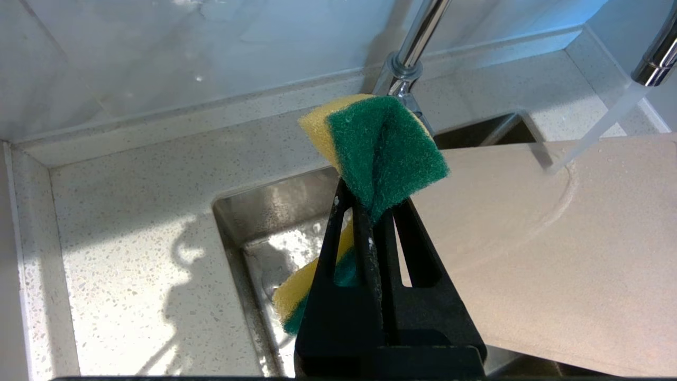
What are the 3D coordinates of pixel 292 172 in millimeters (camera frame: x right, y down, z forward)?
(-63, -30, 464)

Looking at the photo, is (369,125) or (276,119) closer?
(369,125)

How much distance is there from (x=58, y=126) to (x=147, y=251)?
0.535ft

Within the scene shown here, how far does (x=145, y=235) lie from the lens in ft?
1.301

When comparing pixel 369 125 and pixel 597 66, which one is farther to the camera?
pixel 597 66

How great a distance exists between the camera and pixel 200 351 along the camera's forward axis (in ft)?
1.197

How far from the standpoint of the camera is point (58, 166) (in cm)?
40.3

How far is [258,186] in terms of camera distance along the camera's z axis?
451 mm

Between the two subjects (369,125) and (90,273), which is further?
(90,273)

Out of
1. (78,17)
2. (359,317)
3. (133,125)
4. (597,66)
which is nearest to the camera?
(359,317)

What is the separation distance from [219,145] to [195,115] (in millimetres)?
47

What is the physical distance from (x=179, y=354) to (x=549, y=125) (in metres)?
0.635

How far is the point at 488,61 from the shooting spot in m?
0.595

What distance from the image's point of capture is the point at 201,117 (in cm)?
43.7

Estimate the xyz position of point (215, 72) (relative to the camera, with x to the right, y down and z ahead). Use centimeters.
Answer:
(-14.1, -13.9, 39.4)

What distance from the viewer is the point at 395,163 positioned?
0.309 feet

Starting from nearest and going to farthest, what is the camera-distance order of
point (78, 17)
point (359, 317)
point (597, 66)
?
point (359, 317) → point (78, 17) → point (597, 66)

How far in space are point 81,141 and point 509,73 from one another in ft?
2.139

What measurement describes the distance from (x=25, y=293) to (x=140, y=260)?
9.7 cm

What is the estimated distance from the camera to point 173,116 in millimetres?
418

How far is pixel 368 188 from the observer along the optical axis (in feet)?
0.312

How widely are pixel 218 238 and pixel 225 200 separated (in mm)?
52

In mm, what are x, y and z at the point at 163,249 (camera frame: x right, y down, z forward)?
(-201, 63, 395)
